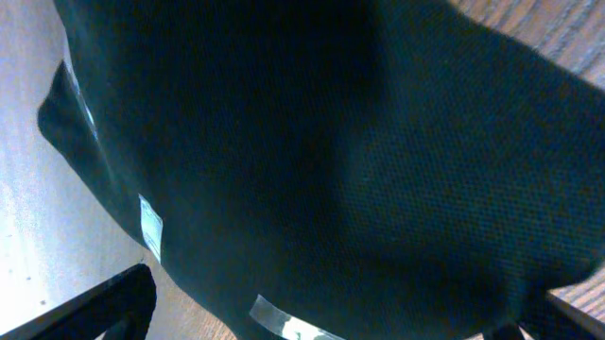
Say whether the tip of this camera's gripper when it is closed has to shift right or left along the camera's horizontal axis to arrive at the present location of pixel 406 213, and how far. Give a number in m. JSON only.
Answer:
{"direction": "right", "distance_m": 0.024}

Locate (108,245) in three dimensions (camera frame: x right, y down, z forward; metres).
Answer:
(-0.146, 0.058, 0.232)

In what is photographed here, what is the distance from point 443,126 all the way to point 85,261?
0.306 m

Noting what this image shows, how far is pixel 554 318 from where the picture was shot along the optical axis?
61 millimetres

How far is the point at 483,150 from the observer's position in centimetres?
6.4

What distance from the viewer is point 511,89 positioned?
0.209ft

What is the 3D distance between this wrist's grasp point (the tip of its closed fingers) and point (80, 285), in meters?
0.290

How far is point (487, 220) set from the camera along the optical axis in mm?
64

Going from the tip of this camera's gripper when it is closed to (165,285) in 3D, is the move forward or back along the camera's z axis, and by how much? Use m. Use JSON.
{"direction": "forward", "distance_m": 0.112}

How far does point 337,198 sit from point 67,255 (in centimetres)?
31.0

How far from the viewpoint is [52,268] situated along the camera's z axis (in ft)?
1.012

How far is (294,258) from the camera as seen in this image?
0.081 meters

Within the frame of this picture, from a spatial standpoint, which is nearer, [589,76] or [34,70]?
[589,76]

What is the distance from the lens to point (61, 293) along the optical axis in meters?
0.318

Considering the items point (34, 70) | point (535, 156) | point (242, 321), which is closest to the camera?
point (535, 156)

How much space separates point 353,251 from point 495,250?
30 mm

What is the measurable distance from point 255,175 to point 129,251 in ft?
0.607

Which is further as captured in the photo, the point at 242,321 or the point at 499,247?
the point at 242,321

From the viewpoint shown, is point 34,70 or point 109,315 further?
point 34,70

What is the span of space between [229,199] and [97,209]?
0.619 feet

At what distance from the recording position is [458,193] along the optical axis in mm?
65

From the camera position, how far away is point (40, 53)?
19.7 centimetres

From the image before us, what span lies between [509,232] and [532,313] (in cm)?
1.9

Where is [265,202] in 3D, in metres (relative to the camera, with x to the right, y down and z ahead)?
(-0.009, 0.009, 0.081)

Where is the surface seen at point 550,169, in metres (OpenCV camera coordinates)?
(0.050, 0.000, 0.060)

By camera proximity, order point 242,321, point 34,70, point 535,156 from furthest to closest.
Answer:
point 34,70 → point 242,321 → point 535,156

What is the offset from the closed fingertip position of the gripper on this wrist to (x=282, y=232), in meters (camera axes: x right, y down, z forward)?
(-0.004, -0.018, -0.014)
